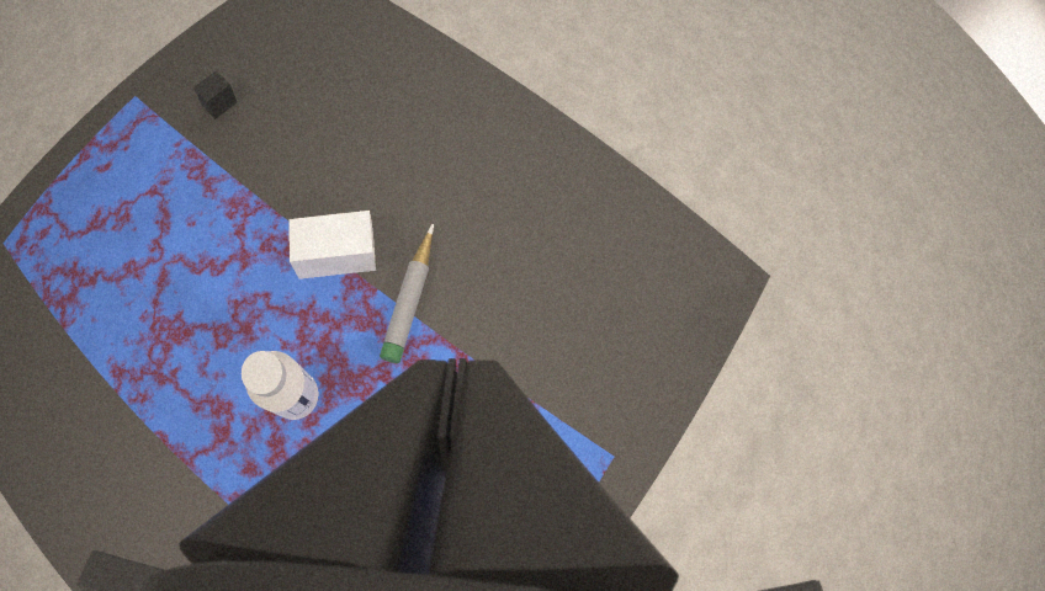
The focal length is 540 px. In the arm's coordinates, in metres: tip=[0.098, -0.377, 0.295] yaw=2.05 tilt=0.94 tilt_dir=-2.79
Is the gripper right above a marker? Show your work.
Marker: pixel (407, 303)
Where the gripper would land if lowered straight down: (429, 453)
Gap right in the picture ≈ -0.023 m
Gap up in the picture ≈ 0.125 m
Picture right, in the arm's axes = (cos(yaw), sin(yaw)) = (cos(2.05), sin(2.05)) = (-0.461, 0.887)
Picture up, in the arm's axes = (-sin(yaw), cos(yaw)) = (-0.887, -0.461)
Move = gap right · picture right + gap up · picture up = -0.023 · (-0.461, 0.887) + 0.125 · (-0.887, -0.461) = (-0.100, -0.078) m
Target = tip + move = (0.098, -0.377) + (-0.100, -0.078) = (-0.002, -0.455) m
Distance to move = √((-0.100)² + (-0.078)²) = 0.127 m
Lined up (within 0.02 m)? 0.127 ≥ 0.02, so no
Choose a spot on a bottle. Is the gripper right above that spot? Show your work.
Bottle: pixel (279, 384)
Where the gripper would land if lowered straight down: (429, 453)
Gap right in the picture ≈ -0.106 m
Gap up in the picture ≈ 0.037 m
Picture right, in the arm's axes = (cos(yaw), sin(yaw)) = (cos(2.05), sin(2.05)) = (-0.461, 0.887)
Picture up, in the arm's axes = (-sin(yaw), cos(yaw)) = (-0.887, -0.461)
Move = gap right · picture right + gap up · picture up = -0.106 · (-0.461, 0.887) + 0.037 · (-0.887, -0.461) = (0.016, -0.111) m
Target = tip + move = (0.098, -0.377) + (0.016, -0.111) = (0.114, -0.488) m
Distance to move = √(0.016² + (-0.111)²) = 0.112 m
Lined up (within 0.02 m)? 0.112 ≥ 0.02, so no
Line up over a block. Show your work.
Block: pixel (332, 244)
Where the gripper would land if lowered straight down: (429, 453)
Gap right in the picture ≈ -0.090 m
Gap up in the picture ≈ 0.165 m
Picture right, in the arm's axes = (cos(yaw), sin(yaw)) = (cos(2.05), sin(2.05)) = (-0.461, 0.887)
Picture up, in the arm's axes = (-sin(yaw), cos(yaw)) = (-0.887, -0.461)
Move = gap right · picture right + gap up · picture up = -0.090 · (-0.461, 0.887) + 0.165 · (-0.887, -0.461) = (-0.105, -0.156) m
Target = tip + move = (0.098, -0.377) + (-0.105, -0.156) = (-0.007, -0.533) m
Distance to move = √((-0.105)² + (-0.156)²) = 0.188 m
Lined up to begin with (within 0.02 m)? 0.188 ≥ 0.02, so no
